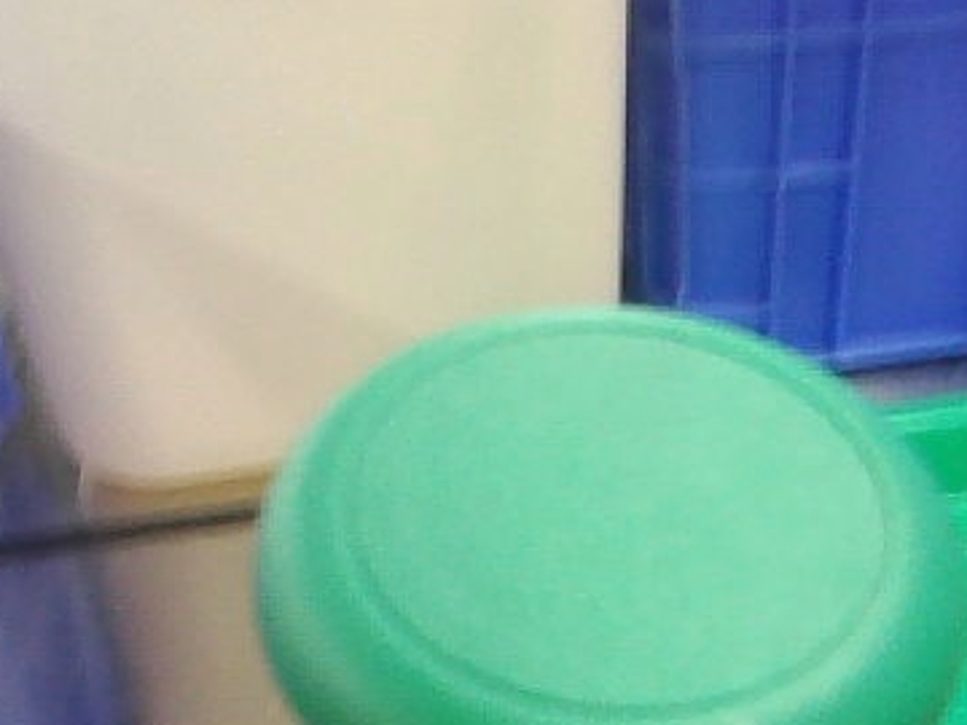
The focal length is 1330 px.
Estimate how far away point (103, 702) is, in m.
0.415
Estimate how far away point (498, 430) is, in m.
0.080
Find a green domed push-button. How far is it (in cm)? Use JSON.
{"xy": [613, 600], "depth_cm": 7.1}
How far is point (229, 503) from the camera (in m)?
0.502
